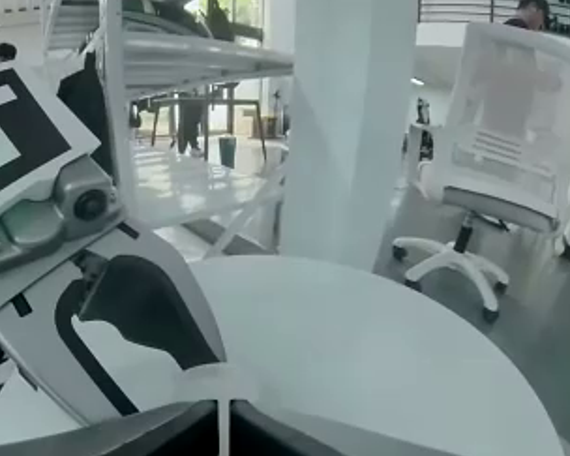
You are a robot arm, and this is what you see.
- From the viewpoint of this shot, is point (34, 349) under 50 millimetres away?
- no
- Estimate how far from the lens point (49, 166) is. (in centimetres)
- About 10 centimetres from the camera.
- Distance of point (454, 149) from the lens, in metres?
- Maybe 0.84 metres.
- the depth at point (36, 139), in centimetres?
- About 10 centimetres from the camera.
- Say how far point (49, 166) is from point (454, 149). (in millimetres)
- Looks like 996 millimetres.
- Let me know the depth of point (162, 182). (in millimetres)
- Estimated at 966 millimetres.
